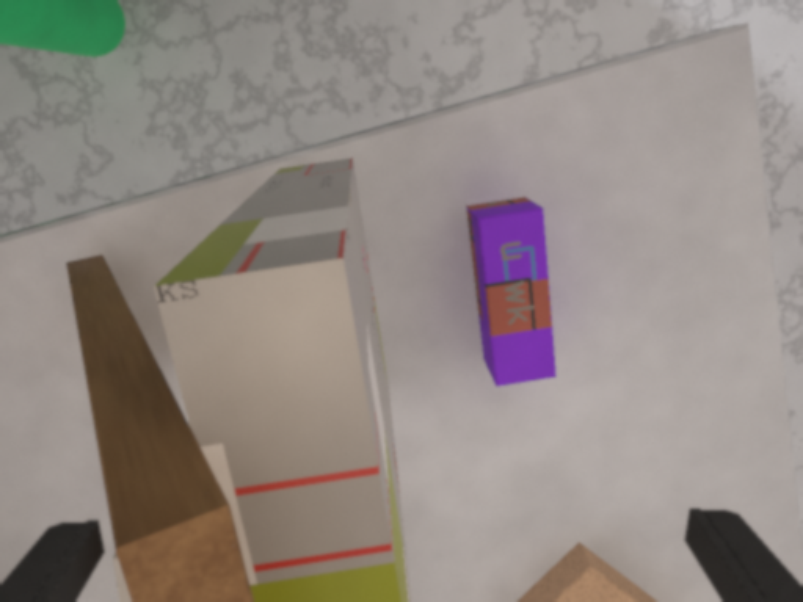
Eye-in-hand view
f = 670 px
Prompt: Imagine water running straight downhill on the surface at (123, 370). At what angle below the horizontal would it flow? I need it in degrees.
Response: 90 degrees.

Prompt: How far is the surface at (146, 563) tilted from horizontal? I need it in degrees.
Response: 24 degrees.

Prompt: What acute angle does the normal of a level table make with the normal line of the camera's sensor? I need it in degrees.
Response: 18 degrees.

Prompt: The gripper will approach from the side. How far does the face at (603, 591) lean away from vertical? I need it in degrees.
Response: 90 degrees.

